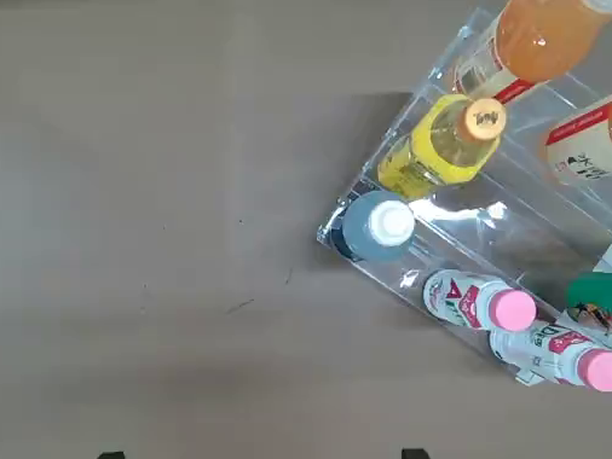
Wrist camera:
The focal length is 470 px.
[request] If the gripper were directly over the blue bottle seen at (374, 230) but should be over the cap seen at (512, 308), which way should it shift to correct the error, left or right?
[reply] Right
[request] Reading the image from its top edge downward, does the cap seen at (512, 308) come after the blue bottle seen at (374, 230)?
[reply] Yes
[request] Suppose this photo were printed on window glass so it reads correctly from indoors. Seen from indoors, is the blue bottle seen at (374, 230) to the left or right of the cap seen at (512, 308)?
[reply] Left
